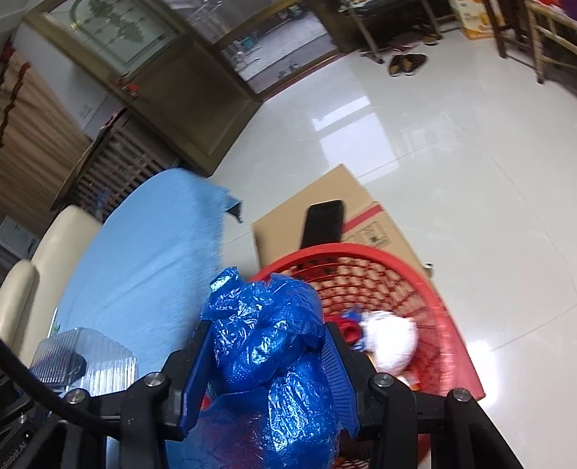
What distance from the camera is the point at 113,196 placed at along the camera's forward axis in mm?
2141

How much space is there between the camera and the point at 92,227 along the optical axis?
97.8cm

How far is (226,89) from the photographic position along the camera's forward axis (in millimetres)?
2022

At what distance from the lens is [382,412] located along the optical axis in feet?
0.20

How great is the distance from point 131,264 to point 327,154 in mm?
1155

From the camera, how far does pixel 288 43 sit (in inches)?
95.69

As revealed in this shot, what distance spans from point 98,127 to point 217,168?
5.168ft

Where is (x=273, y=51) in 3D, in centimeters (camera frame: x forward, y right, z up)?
(248.5, -11.7, 197.8)

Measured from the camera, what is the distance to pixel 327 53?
223.0cm

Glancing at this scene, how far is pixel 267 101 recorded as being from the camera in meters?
2.34

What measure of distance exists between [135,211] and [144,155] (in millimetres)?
1659

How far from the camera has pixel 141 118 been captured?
155.2 cm

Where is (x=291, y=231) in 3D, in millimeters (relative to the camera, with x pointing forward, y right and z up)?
(476, 6, 5)

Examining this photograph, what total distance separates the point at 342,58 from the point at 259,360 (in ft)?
8.32

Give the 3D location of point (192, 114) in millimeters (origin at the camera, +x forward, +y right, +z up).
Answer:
(1817, -691, 901)

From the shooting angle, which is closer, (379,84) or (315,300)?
(315,300)

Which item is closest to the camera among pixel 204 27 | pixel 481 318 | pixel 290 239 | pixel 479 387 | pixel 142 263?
pixel 479 387

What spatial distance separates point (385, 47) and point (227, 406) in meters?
2.32

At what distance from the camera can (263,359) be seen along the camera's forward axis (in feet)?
0.31

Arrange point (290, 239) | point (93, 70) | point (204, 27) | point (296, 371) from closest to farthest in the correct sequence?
point (296, 371)
point (290, 239)
point (93, 70)
point (204, 27)

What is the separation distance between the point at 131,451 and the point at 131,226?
55.6 cm

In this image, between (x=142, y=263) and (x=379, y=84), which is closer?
(x=142, y=263)

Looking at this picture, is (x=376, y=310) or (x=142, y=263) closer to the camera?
(x=376, y=310)
